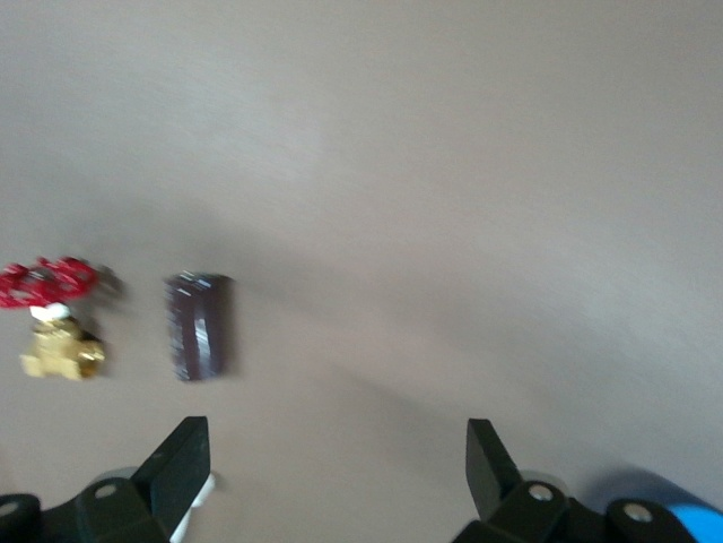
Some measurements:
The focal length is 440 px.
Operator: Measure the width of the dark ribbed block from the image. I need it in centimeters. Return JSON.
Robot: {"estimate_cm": 3.5}
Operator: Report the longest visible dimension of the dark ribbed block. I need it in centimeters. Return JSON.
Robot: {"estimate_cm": 6.3}
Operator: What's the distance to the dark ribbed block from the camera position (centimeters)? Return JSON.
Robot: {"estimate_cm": 25.5}
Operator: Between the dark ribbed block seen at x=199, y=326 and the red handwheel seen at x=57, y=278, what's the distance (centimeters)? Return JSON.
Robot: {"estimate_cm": 8.5}
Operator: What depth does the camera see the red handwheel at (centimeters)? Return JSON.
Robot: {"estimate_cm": 24.9}
